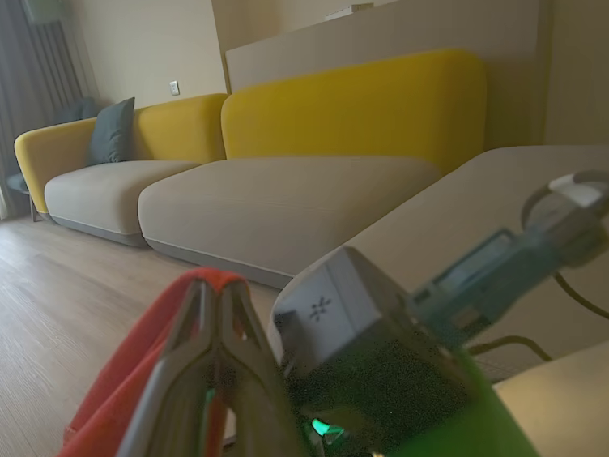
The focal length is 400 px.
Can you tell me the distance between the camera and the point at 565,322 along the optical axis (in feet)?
1.64

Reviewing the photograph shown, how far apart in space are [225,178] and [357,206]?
634mm

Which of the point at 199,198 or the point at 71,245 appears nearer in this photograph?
the point at 199,198

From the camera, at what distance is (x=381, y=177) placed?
1.23m

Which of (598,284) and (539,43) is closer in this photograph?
(598,284)

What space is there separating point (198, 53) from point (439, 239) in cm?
220.4

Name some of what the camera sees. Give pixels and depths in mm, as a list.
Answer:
- yellow-backed sofa (280,147): 1839 mm

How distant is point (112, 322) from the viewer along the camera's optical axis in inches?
50.62

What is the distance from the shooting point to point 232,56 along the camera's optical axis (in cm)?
224.7

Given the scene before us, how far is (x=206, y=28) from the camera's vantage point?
7.610ft

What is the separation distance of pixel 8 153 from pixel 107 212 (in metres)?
1.88

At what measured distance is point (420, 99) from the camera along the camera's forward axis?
1437 millimetres

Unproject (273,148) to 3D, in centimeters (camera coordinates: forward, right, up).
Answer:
(187.3, -15.3, 37.3)

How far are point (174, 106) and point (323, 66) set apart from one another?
2.875 feet

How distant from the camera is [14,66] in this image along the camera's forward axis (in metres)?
2.89

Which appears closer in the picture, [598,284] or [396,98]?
[598,284]

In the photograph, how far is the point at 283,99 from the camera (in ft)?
5.84

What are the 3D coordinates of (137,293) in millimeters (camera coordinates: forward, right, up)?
(1462, -655, -257)
